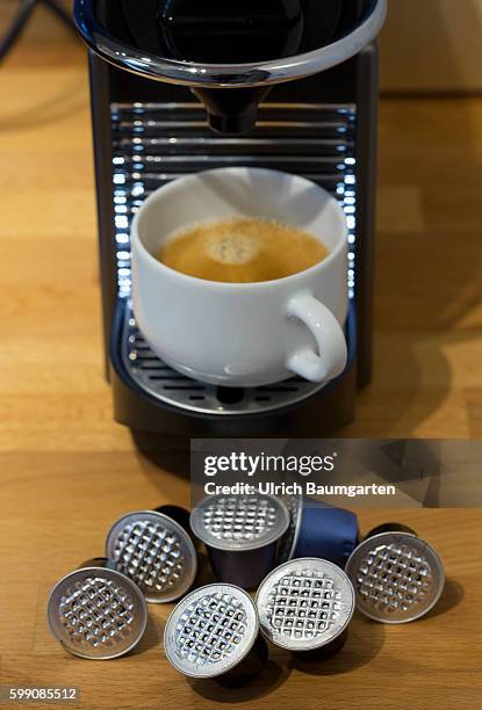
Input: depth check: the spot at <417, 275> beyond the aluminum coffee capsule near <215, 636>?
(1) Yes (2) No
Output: (1)
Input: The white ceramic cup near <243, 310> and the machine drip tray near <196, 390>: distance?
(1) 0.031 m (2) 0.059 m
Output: (2)
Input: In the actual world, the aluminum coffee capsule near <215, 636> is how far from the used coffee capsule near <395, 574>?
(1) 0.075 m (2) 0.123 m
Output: (1)
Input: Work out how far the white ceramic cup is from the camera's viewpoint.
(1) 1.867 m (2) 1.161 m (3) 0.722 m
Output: (3)
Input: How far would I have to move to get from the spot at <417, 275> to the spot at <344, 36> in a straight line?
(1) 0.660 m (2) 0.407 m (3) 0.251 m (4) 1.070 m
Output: (3)
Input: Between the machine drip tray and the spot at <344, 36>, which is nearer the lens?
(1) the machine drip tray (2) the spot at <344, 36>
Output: (2)
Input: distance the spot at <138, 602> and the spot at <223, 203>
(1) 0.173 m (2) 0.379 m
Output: (1)
